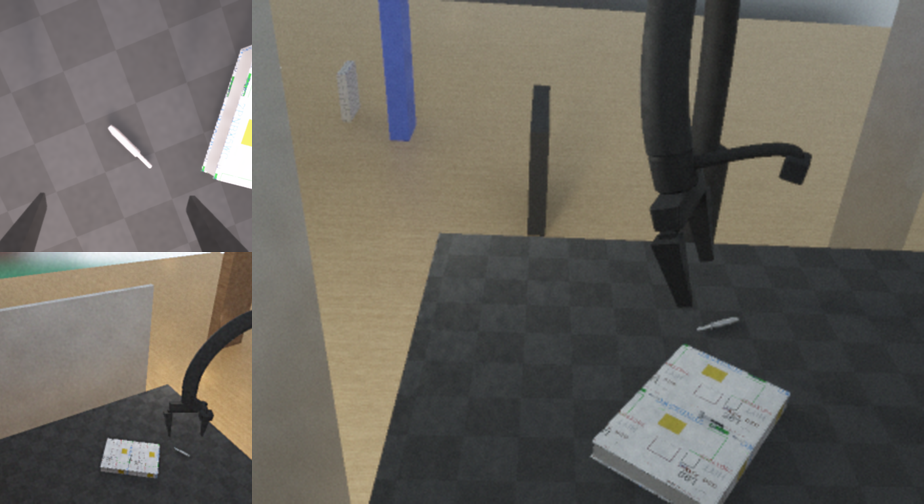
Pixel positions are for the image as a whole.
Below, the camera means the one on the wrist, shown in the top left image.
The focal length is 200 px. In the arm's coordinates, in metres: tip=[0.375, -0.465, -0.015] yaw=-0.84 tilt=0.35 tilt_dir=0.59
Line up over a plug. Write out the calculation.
Plug: at (128, 144)
Where the gripper would land: (111, 180)
Error right in the picture ≈ 0.014 m
Error up in the picture ≈ 0.036 m
Picture right, in the arm's axes = (cos(yaw), sin(yaw)) = (cos(-0.84), sin(-0.84)) = (0.667, -0.745)
Picture up, in the arm's axes = (-sin(yaw), cos(yaw)) = (0.745, 0.667)
Move = error right * picture right + error up * picture up = 0.014 * (0.667, -0.745) + 0.036 * (0.745, 0.667) = (0.036, 0.014) m
New position = tip + move = (0.375, -0.465) + (0.036, 0.014) = (0.411, -0.451) m
Distance to move = sqrt(0.036^2 + 0.014^2) = 0.039 m
Lined up already (within 0.02 m)? 0.039 >= 0.02, so no
